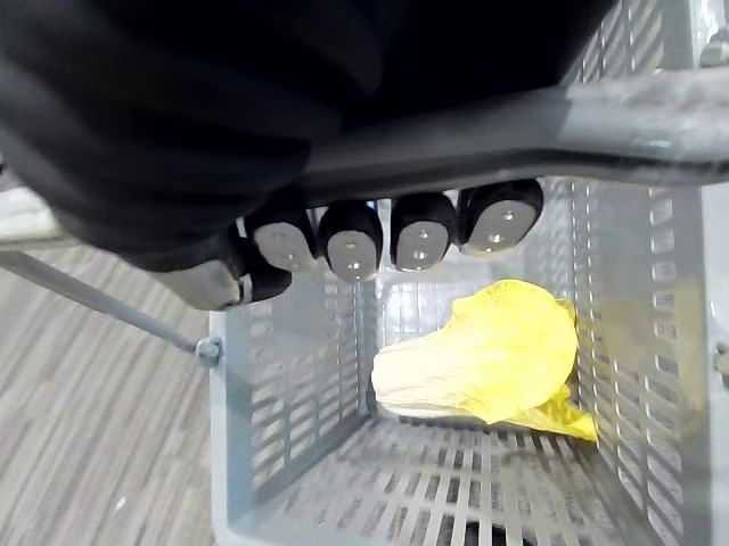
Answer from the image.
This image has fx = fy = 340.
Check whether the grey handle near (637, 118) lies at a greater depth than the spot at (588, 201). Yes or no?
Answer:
no
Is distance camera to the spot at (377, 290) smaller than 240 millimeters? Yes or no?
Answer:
no
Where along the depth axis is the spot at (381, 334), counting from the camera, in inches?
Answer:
15.1 inches
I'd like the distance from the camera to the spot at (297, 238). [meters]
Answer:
0.085 meters
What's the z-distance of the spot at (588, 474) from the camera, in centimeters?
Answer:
25.0 centimeters
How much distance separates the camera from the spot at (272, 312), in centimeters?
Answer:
25.5 centimeters
